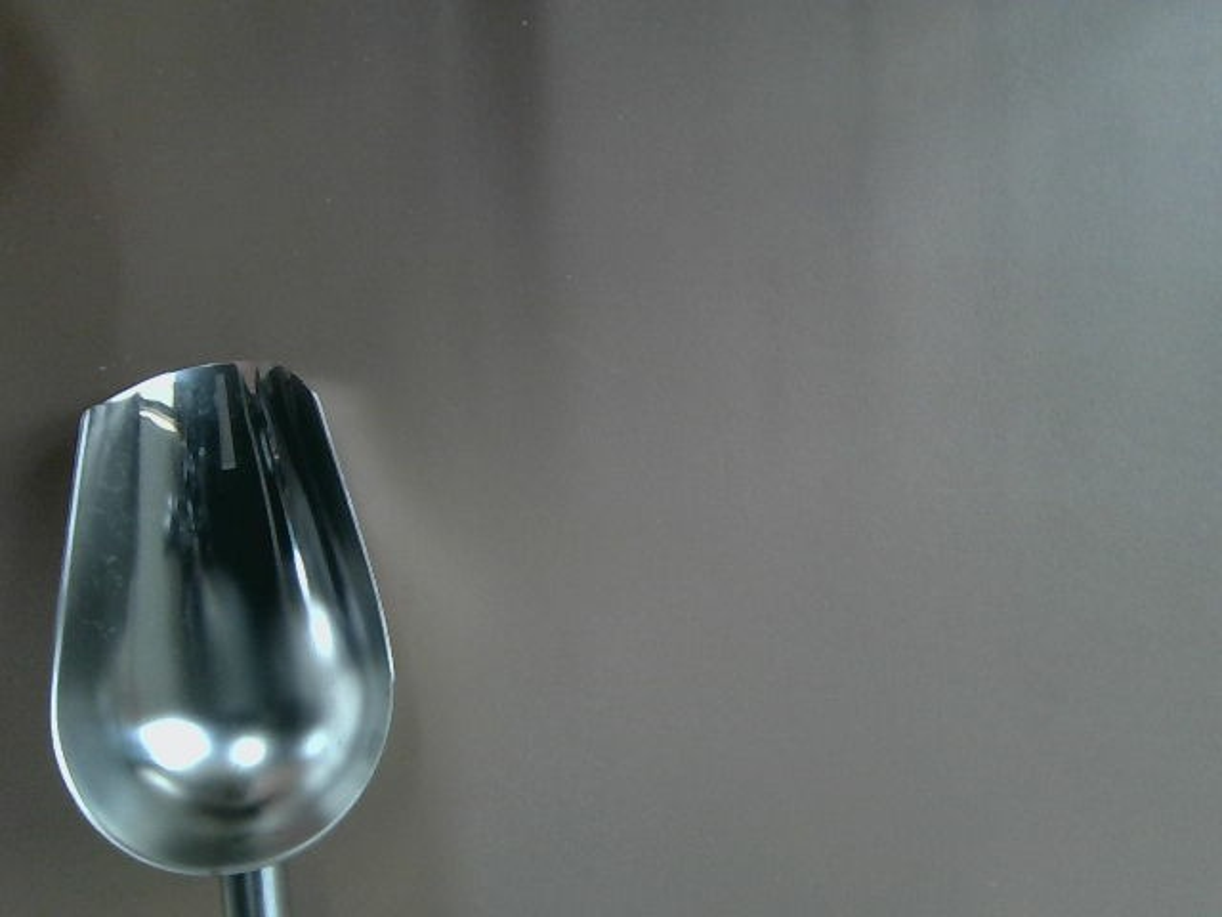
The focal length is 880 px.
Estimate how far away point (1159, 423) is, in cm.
30.2
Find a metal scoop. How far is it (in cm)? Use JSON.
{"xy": [222, 671], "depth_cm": 26.3}
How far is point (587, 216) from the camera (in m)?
0.284
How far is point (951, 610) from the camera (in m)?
0.303
